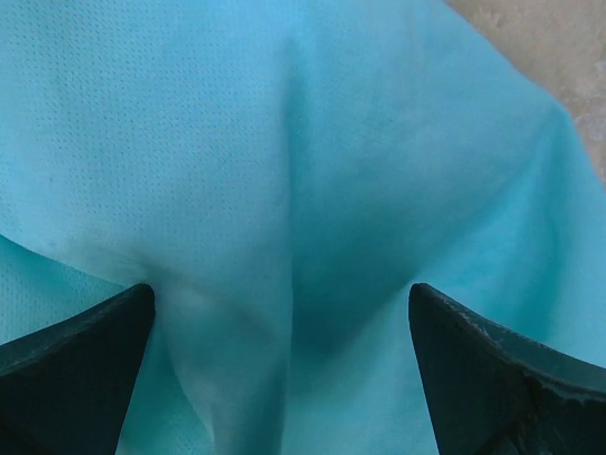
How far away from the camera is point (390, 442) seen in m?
0.159

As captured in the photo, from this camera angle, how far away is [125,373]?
12.4 centimetres

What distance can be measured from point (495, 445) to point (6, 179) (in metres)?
0.127

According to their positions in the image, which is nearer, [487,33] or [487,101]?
[487,101]

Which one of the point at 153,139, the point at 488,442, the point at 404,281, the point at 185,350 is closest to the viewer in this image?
the point at 488,442

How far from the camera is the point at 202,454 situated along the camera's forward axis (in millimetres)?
136

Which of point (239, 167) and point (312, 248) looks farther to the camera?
point (312, 248)

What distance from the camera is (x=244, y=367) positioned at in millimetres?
134

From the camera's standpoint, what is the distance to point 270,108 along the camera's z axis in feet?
0.368

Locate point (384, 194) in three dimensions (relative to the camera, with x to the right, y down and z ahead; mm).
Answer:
(25, -10, 131)

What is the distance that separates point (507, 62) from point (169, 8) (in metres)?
0.105

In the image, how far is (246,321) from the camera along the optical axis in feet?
0.424

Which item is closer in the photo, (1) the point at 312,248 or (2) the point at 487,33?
(1) the point at 312,248

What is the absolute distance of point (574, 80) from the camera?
171mm

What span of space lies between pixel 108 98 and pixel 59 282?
5.4 cm

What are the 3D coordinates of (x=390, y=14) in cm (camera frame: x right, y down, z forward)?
(2.4, -6.0, 12.0)

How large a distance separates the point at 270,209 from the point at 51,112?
59 mm

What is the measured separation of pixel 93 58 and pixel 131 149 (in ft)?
0.077

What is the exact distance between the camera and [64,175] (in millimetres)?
106

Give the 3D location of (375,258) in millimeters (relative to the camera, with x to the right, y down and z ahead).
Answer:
(24, 10, 141)

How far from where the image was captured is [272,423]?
0.146 meters

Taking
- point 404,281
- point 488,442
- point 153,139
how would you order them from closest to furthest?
point 488,442, point 153,139, point 404,281
